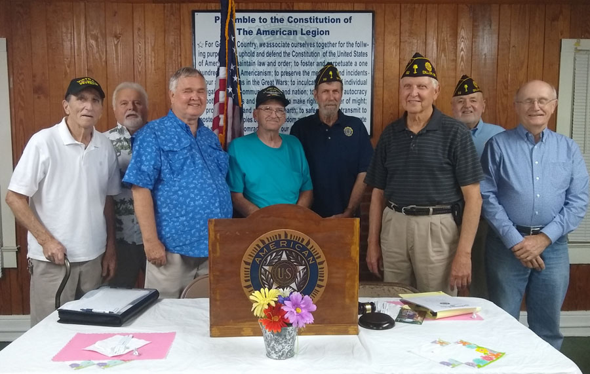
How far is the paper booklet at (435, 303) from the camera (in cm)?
153.4
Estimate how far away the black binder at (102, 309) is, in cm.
142.4
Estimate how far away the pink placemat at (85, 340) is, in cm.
125.0
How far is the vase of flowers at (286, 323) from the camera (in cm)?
117.5
